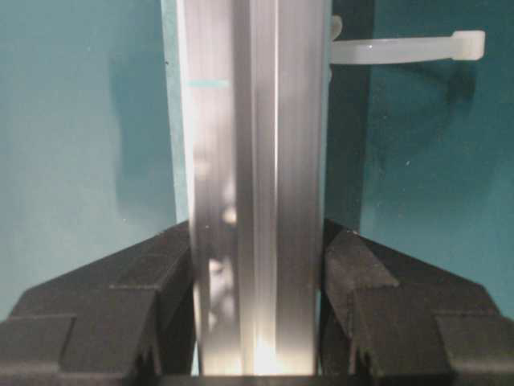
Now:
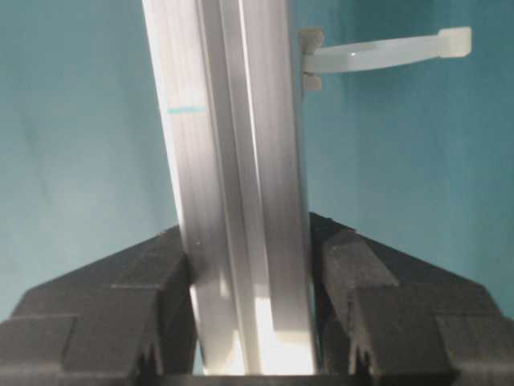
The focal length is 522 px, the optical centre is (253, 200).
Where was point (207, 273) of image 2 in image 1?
moved
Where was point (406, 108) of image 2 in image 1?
[466, 257]
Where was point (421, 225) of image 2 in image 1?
out of view
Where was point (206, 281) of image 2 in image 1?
moved
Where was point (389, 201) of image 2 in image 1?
out of view
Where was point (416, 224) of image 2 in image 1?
out of view
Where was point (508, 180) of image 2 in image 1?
out of view
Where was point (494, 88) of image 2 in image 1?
out of view
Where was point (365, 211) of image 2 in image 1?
out of view
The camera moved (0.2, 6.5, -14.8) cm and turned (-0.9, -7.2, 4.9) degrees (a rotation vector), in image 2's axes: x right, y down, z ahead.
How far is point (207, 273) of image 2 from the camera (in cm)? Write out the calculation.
In image 1: it moved, so can't triangulate
Estimated depth: about 11.8 cm
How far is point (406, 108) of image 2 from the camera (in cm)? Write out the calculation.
In image 1: (466, 257)
Lens distortion: small
Corrected for the turn = (466, 257) rotated by (0.9, 7.2, -4.9) degrees = (551, 230)
Disparity in x = 551 - 406 = 145 px
Pixels from centre = 551 - 253 = 298 px
Depth = (focal length * move right - pixels from centre * move ahead) / disparity = (522 * 0.2 - 298 * (-14.8)) / 145 = (104.4 - (-4410.4)) / 145 = 4514.8 / 145 = 31.1 cm
